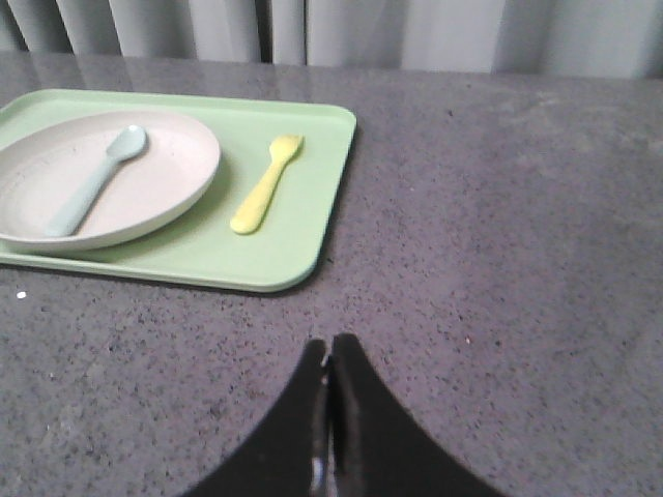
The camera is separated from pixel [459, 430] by 10.2 inches.
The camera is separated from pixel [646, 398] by 10.6 inches.
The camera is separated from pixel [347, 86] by 23.6 inches.
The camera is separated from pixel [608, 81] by 22.8 inches.
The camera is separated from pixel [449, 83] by 23.4 inches.
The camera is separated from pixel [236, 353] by 11.9 inches.
